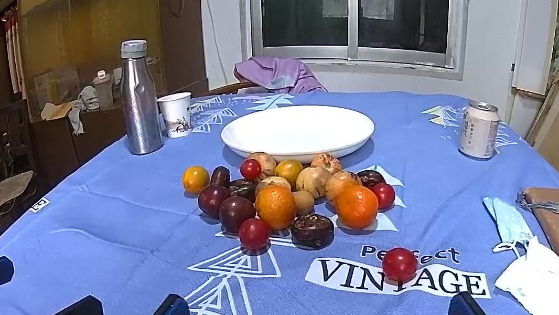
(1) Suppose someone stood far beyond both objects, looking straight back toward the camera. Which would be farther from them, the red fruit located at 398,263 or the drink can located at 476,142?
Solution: the red fruit
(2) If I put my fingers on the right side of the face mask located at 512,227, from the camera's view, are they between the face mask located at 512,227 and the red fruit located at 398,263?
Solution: no
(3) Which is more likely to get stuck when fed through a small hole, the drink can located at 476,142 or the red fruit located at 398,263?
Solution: the drink can
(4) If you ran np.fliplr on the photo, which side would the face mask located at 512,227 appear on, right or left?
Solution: left
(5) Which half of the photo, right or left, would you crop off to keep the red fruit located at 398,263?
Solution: left
